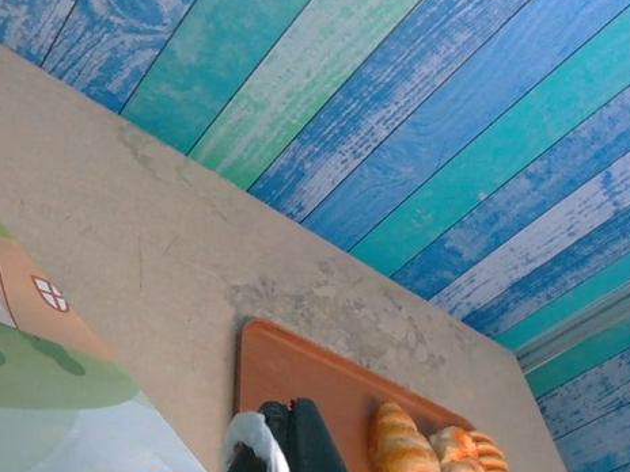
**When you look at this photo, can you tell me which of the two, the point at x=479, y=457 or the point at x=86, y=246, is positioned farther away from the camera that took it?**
The point at x=479, y=457 is more distant.

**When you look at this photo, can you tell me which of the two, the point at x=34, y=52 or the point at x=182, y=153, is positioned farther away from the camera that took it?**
The point at x=182, y=153 is more distant.

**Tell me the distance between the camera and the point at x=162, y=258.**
I'd say 493 millimeters.

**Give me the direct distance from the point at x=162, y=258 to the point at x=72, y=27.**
Roughly 269 millimeters in a straight line.

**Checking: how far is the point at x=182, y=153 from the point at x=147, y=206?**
150 millimeters

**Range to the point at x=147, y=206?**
Depth: 524 millimeters.

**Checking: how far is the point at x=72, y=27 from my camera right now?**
542 millimeters or so.

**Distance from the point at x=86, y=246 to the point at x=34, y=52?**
~258 millimeters

